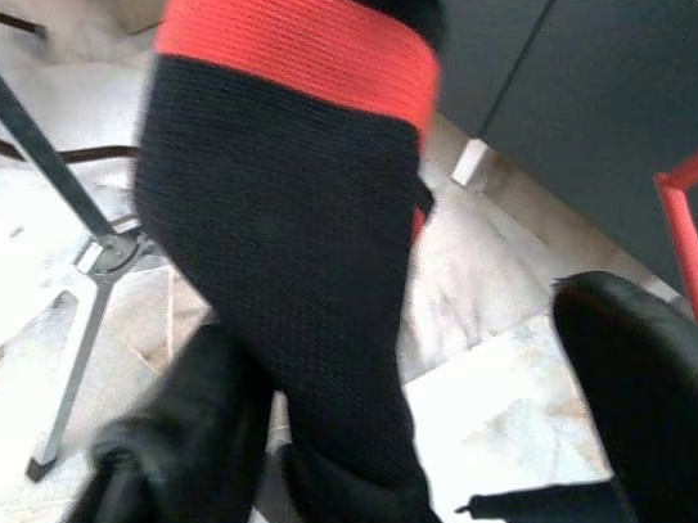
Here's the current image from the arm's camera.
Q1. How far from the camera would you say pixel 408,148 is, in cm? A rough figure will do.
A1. 8cm

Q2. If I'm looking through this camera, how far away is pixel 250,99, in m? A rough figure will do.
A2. 0.07m

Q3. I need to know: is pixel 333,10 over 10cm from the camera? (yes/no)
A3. no

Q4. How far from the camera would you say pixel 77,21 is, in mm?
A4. 1111mm

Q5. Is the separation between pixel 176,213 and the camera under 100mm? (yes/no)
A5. yes

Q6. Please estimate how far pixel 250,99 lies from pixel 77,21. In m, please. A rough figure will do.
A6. 1.30m

